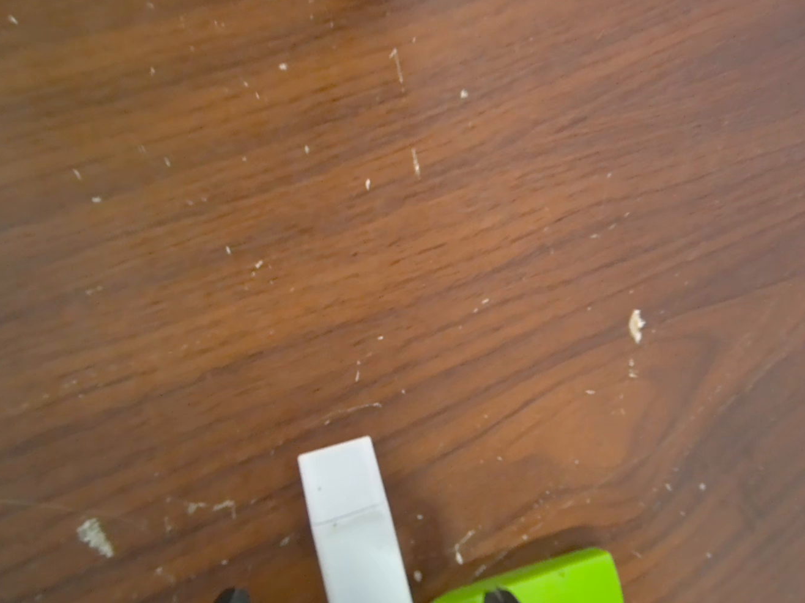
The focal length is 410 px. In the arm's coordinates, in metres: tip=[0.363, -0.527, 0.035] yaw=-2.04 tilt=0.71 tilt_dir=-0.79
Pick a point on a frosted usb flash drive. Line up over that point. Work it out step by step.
Frosted usb flash drive: at (366, 587)
Where the gripper would land: (367, 586)
Offset right in the picture ≈ 0.000 m
Offset up in the picture ≈ 0.000 m
Picture right, in the arm's axes = (cos(yaw), sin(yaw)) = (cos(-2.04), sin(-2.04)) = (-0.452, -0.892)
Picture up, in the arm's axes = (-sin(yaw), cos(yaw)) = (0.892, -0.452)
Move = offset right × picture right + offset up × picture up = 0.000 × (-0.452, -0.892) + 0.000 × (0.892, -0.452) = (0.000, 0.000) m
New position = tip + move = (0.363, -0.527) + (0.000, 0.000) = (0.363, -0.527) m
Length of the move = √(0.000² + 0.000²) = 0.000 m
Lined up before the move (within 0.02 m)? 0.000 < 0.02, so yes
